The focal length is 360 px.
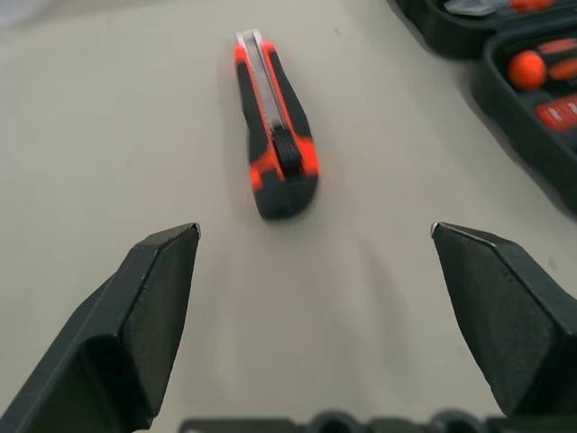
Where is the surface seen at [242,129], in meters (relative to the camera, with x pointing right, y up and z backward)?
(-0.028, 0.054, -0.220)

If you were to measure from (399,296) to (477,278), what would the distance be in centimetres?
9.3

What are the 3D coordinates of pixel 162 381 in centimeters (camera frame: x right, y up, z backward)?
(-2.6, -3.4, -7.3)

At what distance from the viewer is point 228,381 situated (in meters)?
0.151

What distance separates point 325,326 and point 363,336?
0.059ft

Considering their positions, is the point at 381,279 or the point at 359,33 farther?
the point at 359,33

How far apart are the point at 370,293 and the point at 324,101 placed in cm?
12.9

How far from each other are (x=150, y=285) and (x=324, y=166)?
0.153 m

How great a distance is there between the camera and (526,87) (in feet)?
0.720

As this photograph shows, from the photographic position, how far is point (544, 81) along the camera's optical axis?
21.7 cm

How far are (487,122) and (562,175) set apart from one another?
0.188 feet

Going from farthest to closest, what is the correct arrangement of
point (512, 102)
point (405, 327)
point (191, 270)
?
point (512, 102) > point (405, 327) > point (191, 270)

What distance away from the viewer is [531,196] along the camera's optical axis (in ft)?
0.645

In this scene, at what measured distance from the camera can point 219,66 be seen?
0.815ft

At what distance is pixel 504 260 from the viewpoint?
0.072m

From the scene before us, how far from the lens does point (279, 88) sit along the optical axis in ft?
0.728

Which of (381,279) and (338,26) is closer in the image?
(381,279)

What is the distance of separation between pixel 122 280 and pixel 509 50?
26.2 cm

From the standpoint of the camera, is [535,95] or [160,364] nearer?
[160,364]

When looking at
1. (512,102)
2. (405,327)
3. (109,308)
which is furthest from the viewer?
(512,102)

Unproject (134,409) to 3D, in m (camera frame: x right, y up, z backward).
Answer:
(-0.029, -0.036, -0.066)

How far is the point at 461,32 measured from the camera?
0.232m

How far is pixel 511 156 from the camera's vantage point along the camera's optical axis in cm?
21.1
